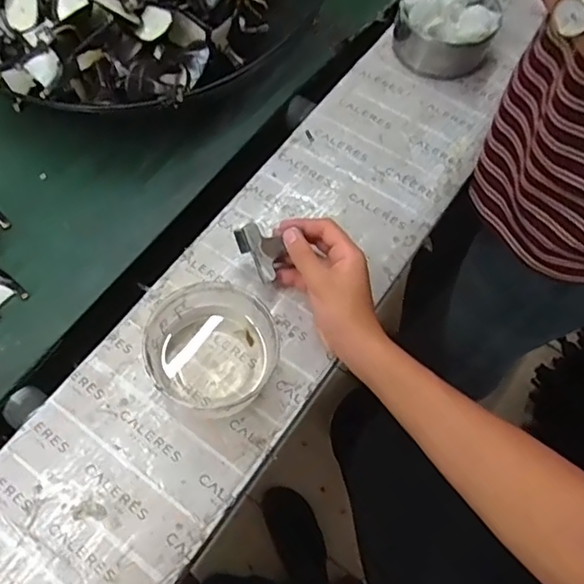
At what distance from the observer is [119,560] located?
43.9 centimetres

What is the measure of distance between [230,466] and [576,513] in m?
0.274

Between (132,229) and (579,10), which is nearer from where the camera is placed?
(579,10)

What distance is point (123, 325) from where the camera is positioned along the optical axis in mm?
541

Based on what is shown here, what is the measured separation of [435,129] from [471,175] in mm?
72

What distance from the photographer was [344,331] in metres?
0.505

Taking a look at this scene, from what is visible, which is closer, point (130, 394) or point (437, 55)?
point (130, 394)

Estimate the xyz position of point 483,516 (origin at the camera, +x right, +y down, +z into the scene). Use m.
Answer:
(0.149, 0.175, 0.421)

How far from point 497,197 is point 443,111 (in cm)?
13.6

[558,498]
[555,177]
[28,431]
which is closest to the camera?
[558,498]

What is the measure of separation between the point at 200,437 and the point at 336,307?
0.572 ft

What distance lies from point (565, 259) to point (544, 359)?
3.017 ft

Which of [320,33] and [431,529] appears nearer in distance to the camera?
[431,529]

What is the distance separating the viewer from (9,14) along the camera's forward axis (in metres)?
0.615

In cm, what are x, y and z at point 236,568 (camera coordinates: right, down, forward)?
(-13.0, 64.6, 121.8)

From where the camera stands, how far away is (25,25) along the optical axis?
0.622 m

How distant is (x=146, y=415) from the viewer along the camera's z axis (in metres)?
0.500

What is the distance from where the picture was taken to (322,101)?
0.708 metres

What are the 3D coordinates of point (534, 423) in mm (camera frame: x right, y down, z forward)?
(599, 328, 1369)

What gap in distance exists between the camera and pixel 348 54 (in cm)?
75.7

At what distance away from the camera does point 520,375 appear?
1.408 m

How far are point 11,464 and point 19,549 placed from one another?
0.245 feet

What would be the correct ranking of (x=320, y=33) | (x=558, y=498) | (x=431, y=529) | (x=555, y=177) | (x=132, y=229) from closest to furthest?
(x=558, y=498), (x=555, y=177), (x=132, y=229), (x=431, y=529), (x=320, y=33)
